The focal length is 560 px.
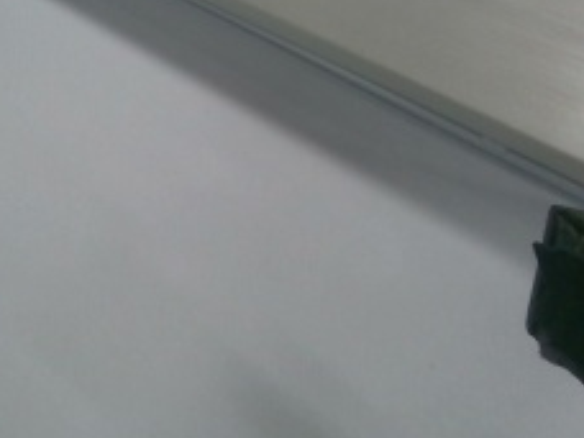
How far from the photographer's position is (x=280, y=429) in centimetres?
15.5

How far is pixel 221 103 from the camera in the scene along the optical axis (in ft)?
0.74

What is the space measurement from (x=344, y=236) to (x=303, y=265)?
1.8cm

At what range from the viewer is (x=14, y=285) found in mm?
171

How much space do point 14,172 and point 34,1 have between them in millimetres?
114

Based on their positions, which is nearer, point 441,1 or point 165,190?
point 165,190

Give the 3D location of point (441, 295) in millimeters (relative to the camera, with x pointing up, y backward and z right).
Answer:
(-24, -185, 46)

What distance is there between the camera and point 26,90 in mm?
223

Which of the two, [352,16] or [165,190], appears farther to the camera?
[352,16]

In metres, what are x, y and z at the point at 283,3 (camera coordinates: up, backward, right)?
(0.096, -0.245, -0.004)

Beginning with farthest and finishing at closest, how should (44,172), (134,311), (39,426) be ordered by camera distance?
(44,172), (134,311), (39,426)

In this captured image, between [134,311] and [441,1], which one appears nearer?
[134,311]

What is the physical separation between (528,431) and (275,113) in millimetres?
137

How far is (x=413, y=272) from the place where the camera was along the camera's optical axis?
0.19 m

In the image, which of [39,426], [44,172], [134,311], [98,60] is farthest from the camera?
[98,60]

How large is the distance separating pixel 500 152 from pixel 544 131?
0.051 ft

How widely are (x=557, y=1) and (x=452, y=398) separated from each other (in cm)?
18.7

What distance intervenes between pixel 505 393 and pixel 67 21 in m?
0.23

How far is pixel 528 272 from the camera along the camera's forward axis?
0.19 meters

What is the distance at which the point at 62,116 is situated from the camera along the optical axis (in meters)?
0.22

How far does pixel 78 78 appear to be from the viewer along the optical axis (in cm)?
23.0

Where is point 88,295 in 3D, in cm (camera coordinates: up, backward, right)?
(-2.5, -17.2, -6.5)

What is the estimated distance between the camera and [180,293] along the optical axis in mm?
176
